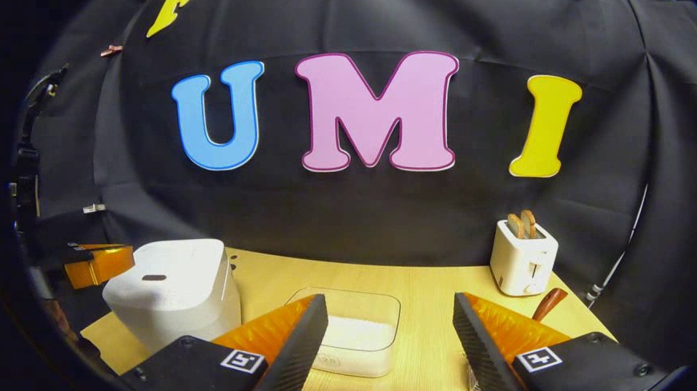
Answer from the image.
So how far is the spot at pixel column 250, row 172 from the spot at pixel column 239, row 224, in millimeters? about 214mm
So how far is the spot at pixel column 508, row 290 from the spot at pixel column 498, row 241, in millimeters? about 161mm
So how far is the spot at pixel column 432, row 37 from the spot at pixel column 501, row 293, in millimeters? about 709mm
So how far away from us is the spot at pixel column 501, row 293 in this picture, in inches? about 20.4in
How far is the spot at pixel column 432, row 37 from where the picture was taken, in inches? about 17.1in
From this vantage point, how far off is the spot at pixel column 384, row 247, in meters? about 0.701m
